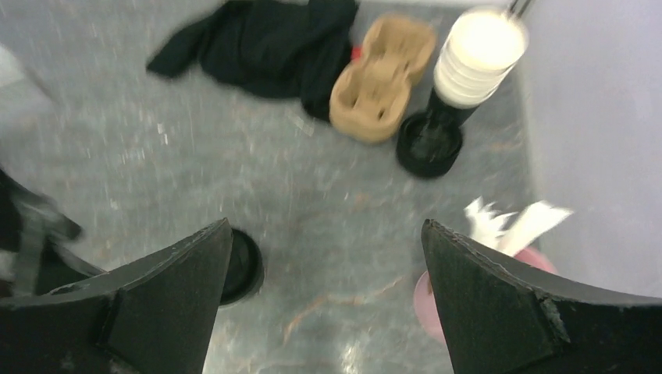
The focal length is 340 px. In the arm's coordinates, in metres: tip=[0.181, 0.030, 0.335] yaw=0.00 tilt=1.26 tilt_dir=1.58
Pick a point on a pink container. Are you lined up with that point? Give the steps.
Pink container: at (421, 290)
Going straight down, the gripper lands at: (330, 289)
Error right in the image ~ 0.125 m
Error up in the image ~ -0.001 m
Image right, in the arm's axes = (cos(yaw), sin(yaw)) = (cos(0.00), sin(0.00)) = (1.000, 0.000)
Image up, in the arm's axes = (-sin(yaw), cos(yaw)) = (0.000, 1.000)
Move = error right * image right + error up * image up = 0.125 * (1.000, 0.000) + (-0.001) * (0.000, 1.000) = (0.125, -0.001) m
New position = tip + move = (0.181, 0.030) + (0.125, -0.001) = (0.306, 0.029) m
Distance to move = sqrt(0.125**2 + (-0.001)**2) = 0.125 m
Lined up (within 0.02 m)? 0.125 >= 0.02, so no
